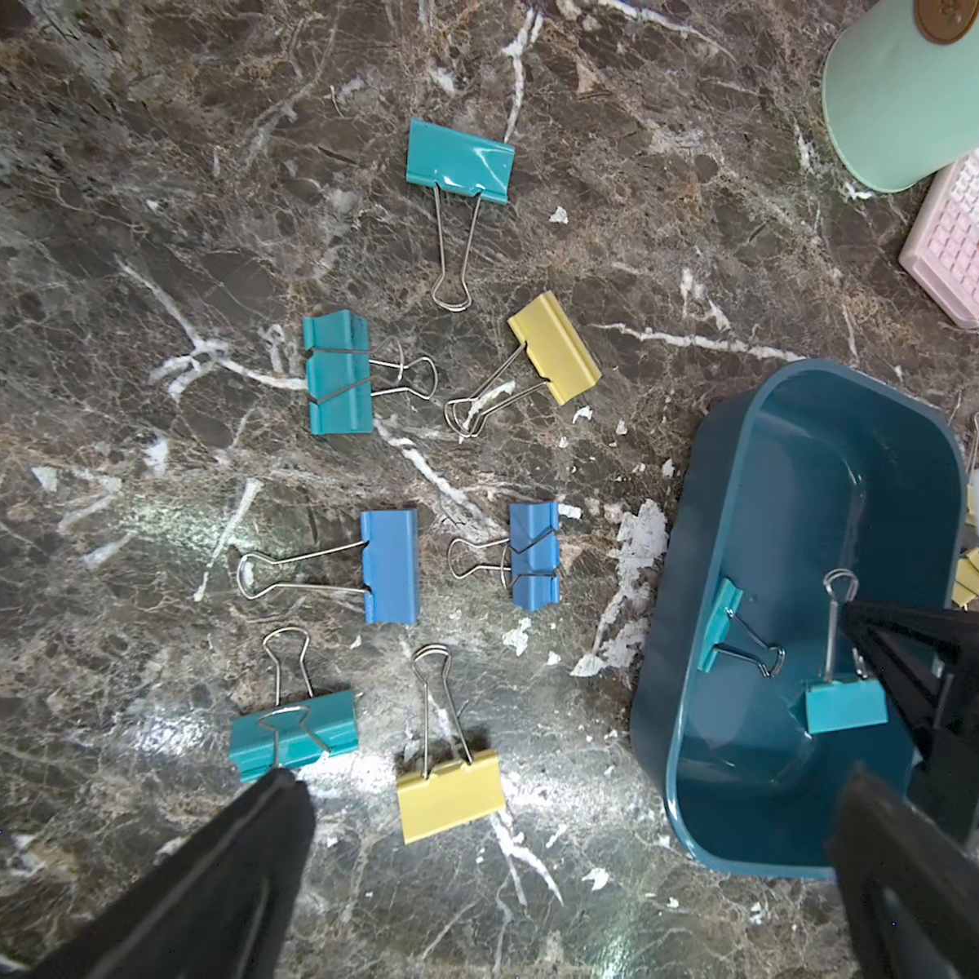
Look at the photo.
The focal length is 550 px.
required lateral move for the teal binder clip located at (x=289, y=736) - left
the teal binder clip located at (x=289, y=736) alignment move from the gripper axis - left: 12.1cm / down: 11.0cm
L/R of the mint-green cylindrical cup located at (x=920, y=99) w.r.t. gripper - right
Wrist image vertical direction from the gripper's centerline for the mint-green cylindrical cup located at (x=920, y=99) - up
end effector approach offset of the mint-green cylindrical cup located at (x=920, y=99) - 31.3cm
